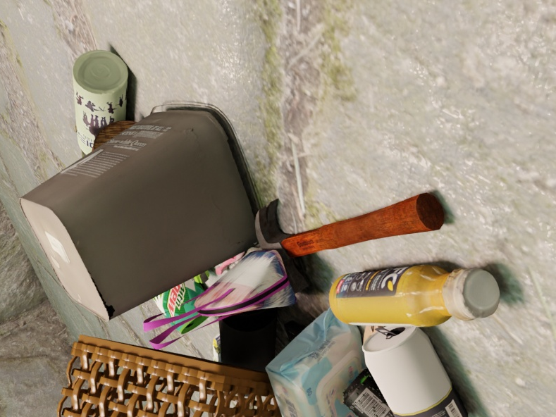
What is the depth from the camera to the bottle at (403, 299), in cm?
57.4
